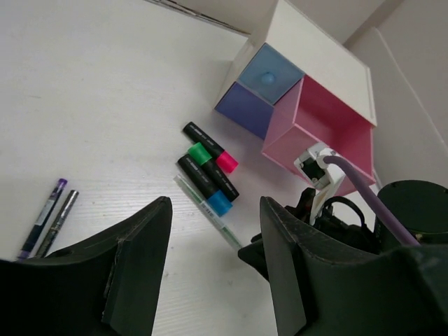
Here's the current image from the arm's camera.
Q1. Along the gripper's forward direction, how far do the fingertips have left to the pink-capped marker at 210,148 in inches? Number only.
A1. 8.8

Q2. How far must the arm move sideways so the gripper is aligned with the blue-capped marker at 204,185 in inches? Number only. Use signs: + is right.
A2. -1.0

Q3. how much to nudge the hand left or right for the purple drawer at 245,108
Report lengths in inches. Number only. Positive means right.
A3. 1.6

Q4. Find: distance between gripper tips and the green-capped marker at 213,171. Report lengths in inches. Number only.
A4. 10.6

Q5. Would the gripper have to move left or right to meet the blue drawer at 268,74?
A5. right

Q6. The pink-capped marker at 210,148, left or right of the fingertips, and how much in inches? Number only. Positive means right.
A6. -0.7

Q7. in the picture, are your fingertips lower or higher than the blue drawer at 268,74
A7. lower

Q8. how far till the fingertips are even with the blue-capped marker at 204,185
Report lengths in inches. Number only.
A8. 6.1

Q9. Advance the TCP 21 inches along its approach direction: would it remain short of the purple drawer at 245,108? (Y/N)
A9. N

